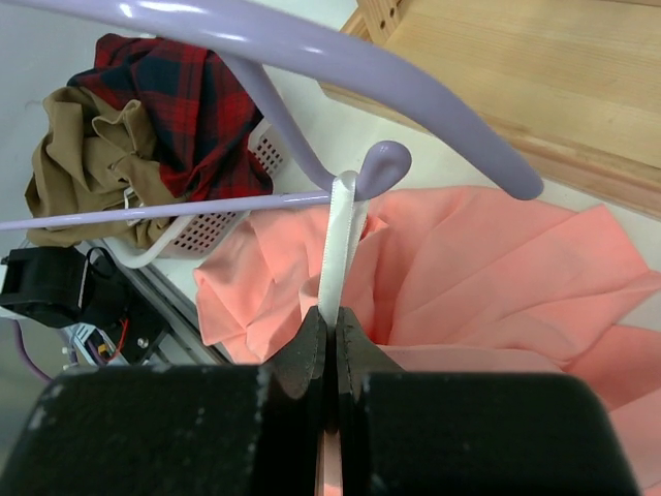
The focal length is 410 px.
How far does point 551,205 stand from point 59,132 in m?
0.492

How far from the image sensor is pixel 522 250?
0.360 meters

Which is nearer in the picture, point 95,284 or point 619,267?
point 619,267

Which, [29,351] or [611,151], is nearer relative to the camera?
[611,151]

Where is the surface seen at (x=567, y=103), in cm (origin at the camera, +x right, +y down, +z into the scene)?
(22.4, -14.1, 38.5)

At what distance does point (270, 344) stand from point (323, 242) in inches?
4.64

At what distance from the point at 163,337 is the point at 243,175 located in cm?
24.3

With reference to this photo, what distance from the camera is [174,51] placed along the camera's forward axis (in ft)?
1.314

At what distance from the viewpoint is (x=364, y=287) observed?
1.264 ft

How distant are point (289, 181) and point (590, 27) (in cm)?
35.2

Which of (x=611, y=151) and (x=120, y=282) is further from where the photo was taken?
(x=120, y=282)

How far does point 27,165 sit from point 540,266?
2.628 ft

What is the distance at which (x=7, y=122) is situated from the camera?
63.7 cm

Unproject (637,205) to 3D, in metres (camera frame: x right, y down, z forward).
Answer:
(0.255, -0.038, 0.337)

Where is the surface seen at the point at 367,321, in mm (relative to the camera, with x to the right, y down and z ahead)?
(31, 69, 389)

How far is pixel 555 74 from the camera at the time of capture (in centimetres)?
40.1

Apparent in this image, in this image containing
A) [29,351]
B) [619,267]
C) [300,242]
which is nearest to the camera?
[619,267]

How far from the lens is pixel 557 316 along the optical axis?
32.9 centimetres

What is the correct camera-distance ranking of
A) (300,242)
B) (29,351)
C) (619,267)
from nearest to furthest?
(619,267) < (300,242) < (29,351)

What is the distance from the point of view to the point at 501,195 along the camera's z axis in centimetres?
38.0

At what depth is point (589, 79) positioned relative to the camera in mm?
386

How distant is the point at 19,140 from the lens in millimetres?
660

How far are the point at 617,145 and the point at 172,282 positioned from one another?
0.509 meters
